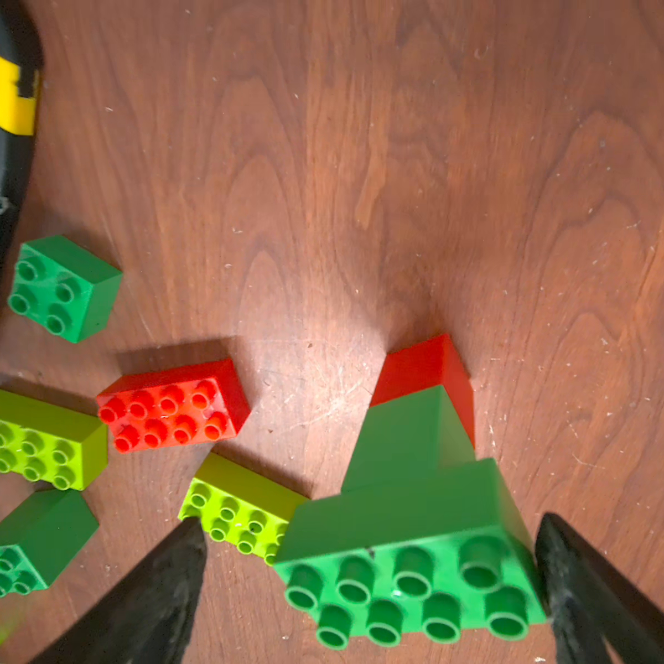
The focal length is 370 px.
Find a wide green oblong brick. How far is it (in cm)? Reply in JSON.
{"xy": [27, 549], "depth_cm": 19.2}
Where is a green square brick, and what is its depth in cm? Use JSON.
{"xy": [65, 289], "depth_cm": 15.6}
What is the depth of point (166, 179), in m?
0.156
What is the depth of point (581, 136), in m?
0.144
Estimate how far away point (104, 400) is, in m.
0.175
